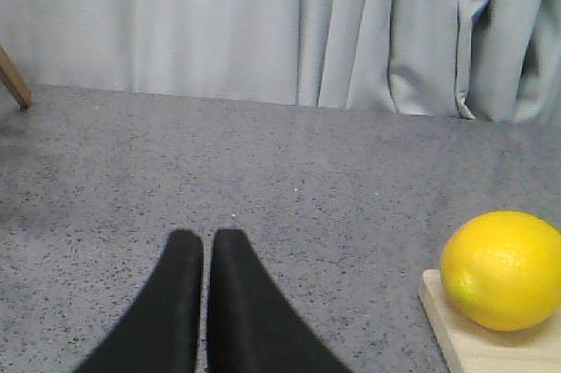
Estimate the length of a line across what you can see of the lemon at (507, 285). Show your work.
Real size: about 6.8 cm
Edge pixels: (507, 211), (507, 329)
Apparent size = 329 - 211 = 118 px
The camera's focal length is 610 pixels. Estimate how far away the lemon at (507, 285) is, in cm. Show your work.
Distance = focal length * real size / apparent size = 610 * 6.8 / 118 = 35.2 cm
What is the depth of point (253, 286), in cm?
9.1
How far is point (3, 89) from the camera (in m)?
0.709
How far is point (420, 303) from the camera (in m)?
0.416
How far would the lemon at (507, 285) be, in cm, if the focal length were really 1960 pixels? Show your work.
Distance = focal length * real size / apparent size = 1960 * 6.8 / 118 = 112.9 cm
